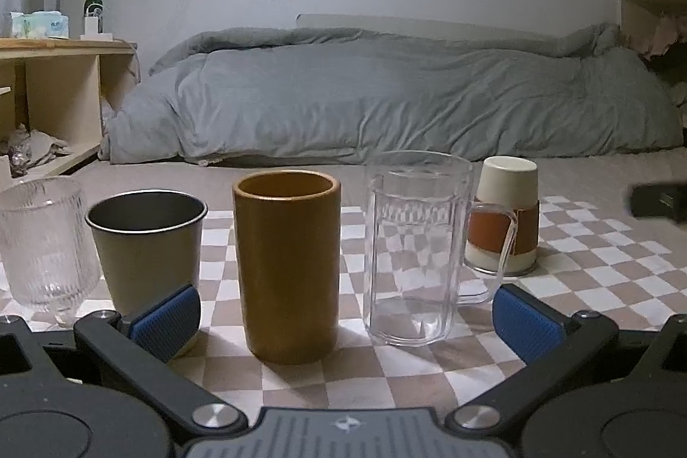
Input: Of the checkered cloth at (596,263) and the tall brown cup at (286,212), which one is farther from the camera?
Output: checkered cloth
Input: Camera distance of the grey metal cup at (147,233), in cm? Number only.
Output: 23.8
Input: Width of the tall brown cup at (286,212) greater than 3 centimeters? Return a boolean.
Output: True
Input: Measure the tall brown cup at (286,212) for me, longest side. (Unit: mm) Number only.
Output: 135
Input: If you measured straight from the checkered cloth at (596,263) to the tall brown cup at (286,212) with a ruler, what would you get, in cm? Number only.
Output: 35.4
